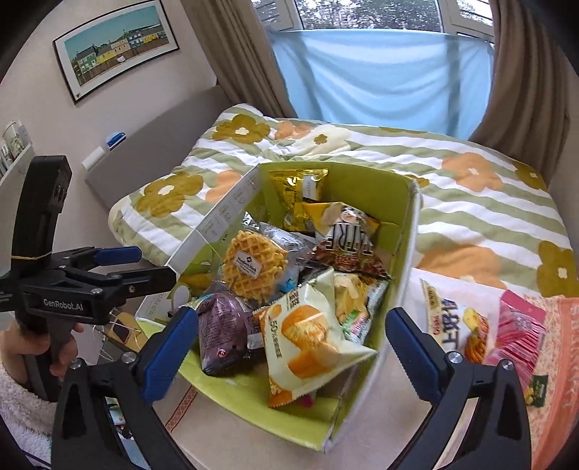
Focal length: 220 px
**The point at (236, 353) — depth? Answer in centimetres. Just the number.**
21.8

**How far is the point at (455, 253) from me, looking through this camera? Answer in centimetres. Just the number.**
46.2

**Quick one: depth of the point at (377, 163)? Answer in centimetres. Just the number.**
78.1

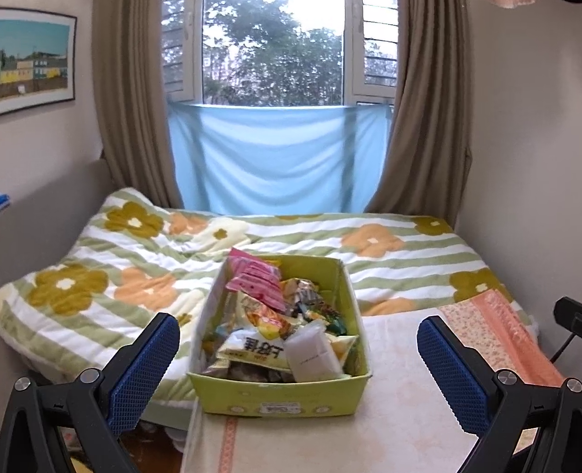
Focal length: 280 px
**The point at (179, 270) — depth? Answer in centimetres. Just the number.**
113.8

**How far is the point at (339, 184) from me, looking through this camera? Answer in centimetres. Just the number.**
169.7

**Quick one: depth of the point at (206, 130)? Answer in centimetres. Just the number.**
156.3

